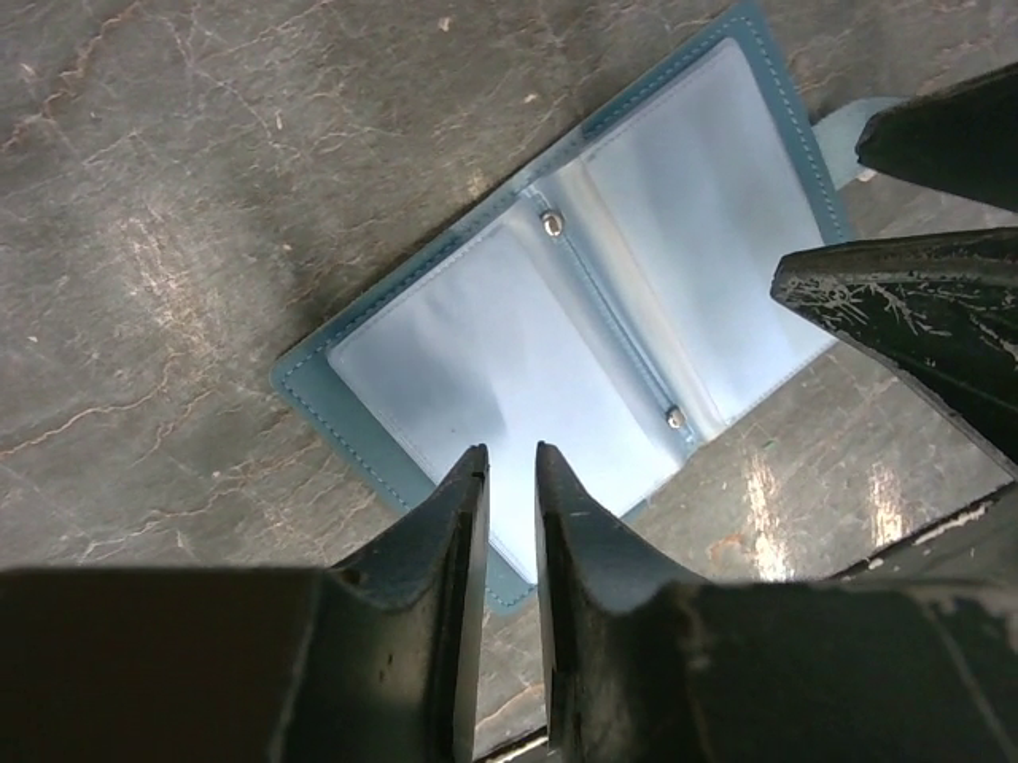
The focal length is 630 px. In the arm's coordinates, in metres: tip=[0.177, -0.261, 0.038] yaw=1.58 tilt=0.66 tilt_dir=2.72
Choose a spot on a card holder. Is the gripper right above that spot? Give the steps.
Card holder: at (592, 317)
Going straight down, the gripper lands at: (481, 429)
Offset right in the image ~ 0.031 m
Offset up in the image ~ 0.030 m
Image right, in the arm's axes = (cos(yaw), sin(yaw)) = (cos(1.58), sin(1.58)) = (-0.009, 1.000)
Image up, in the arm's axes = (-sin(yaw), cos(yaw)) = (-1.000, -0.009)
Move = offset right * image right + offset up * image up = 0.031 * (-0.009, 1.000) + 0.030 * (-1.000, -0.009) = (-0.030, 0.031) m
New position = tip + move = (0.177, -0.261) + (-0.030, 0.031) = (0.147, -0.230) m
Distance to move = sqrt((-0.030)**2 + 0.031**2) = 0.043 m
Lined up (within 0.02 m)? 0.043 >= 0.02, so no
